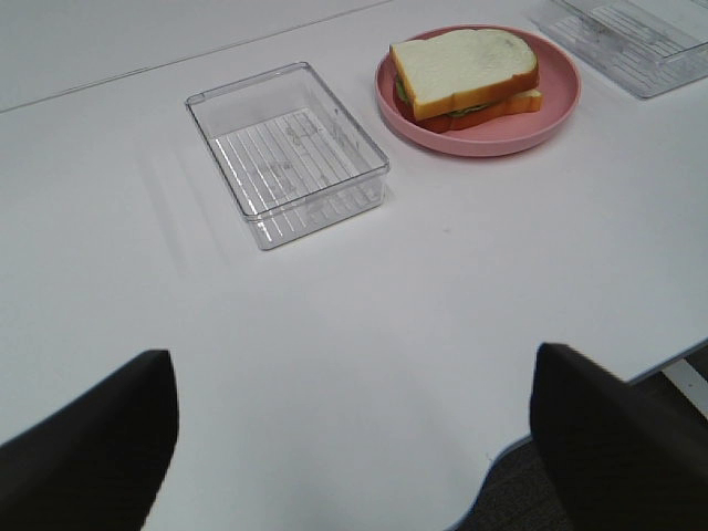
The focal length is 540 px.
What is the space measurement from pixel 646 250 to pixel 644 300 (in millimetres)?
52

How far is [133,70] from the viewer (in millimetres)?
670

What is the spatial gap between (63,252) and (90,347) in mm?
110

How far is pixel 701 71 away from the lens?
59.0 cm

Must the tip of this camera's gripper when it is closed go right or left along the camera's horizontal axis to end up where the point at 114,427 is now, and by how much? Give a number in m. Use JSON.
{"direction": "left", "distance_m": 0.039}

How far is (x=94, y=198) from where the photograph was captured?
0.525 metres

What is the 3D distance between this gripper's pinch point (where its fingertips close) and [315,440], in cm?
26.2

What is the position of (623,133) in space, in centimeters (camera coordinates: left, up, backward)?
(-27.0, 10.8, -54.8)

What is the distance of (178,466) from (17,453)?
0.308 meters

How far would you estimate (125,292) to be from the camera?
1.477 ft

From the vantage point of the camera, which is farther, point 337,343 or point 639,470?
point 337,343

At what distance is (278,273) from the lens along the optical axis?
0.455m

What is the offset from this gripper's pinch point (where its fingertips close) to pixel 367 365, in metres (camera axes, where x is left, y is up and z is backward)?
(-0.012, -0.058, -0.275)

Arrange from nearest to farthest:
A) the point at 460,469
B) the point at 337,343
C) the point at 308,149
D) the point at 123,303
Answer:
the point at 460,469 < the point at 337,343 < the point at 123,303 < the point at 308,149

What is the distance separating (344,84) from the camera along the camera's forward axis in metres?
0.628

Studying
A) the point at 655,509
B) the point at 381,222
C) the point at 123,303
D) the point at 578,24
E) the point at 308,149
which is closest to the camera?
the point at 655,509

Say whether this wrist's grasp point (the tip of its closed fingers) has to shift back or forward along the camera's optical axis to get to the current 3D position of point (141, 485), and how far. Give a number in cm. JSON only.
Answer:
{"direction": "back", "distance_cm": 1.9}

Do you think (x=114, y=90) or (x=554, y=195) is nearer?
(x=554, y=195)

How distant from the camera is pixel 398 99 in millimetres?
573

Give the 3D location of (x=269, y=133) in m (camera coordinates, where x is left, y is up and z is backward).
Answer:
(0.087, 0.114, -0.576)

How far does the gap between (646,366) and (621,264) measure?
90 mm

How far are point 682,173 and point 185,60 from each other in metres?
0.562

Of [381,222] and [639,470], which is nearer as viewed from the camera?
[639,470]

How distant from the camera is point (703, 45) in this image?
0.563 metres

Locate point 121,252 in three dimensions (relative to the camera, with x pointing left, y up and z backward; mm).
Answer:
(201, -10, -478)

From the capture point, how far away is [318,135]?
1.872 feet

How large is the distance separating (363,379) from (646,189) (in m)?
0.314
